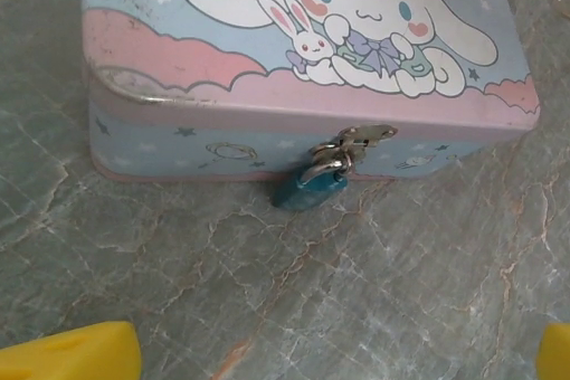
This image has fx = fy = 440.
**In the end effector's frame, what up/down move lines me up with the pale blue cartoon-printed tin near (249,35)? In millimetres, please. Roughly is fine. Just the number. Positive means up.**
54

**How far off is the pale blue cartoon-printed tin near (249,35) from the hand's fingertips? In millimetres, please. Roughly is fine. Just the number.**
89

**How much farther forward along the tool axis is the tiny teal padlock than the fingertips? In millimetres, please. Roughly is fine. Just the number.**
89

